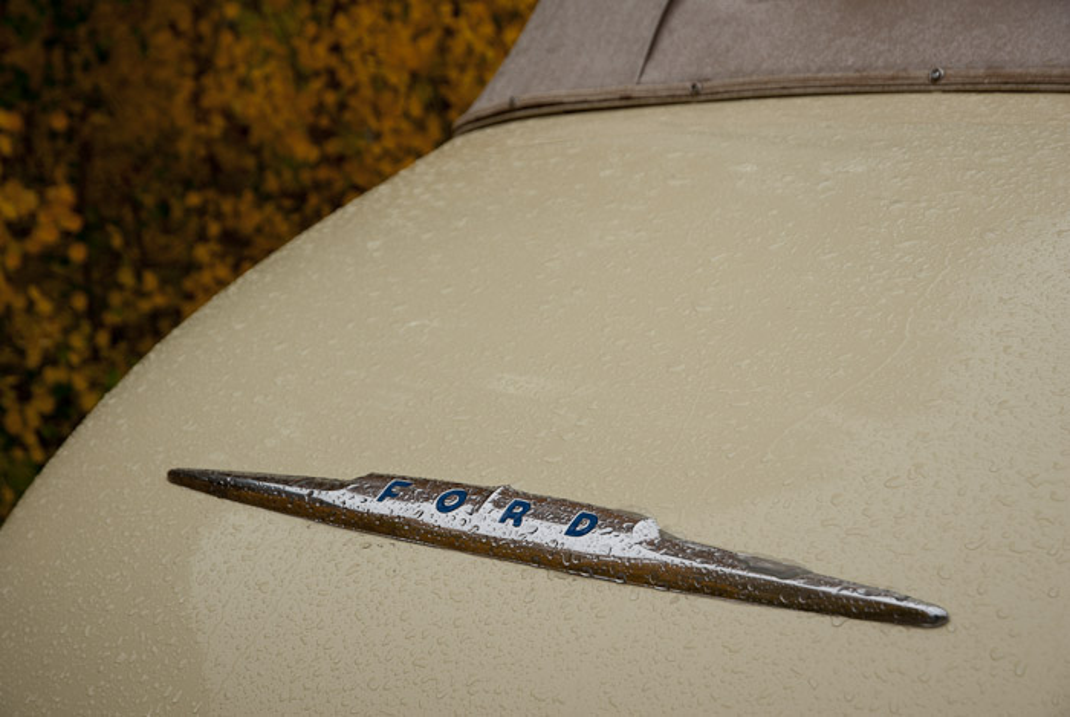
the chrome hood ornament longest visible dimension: 46 cm
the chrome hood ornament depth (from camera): 84 cm
